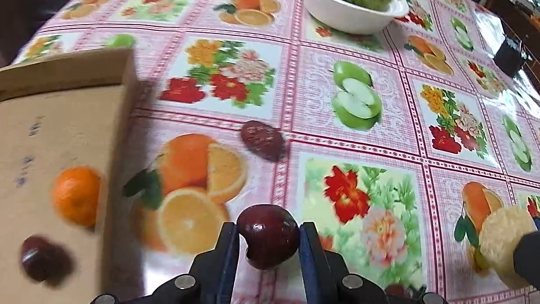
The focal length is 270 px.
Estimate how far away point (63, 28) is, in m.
0.26
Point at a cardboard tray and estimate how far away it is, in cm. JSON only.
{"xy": [62, 83], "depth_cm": 19.4}
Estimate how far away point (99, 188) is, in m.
0.13
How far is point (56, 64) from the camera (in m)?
0.18
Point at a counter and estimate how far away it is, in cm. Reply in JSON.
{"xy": [369, 119], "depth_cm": 22.2}
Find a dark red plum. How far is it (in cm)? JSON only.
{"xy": [267, 236], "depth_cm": 11.5}
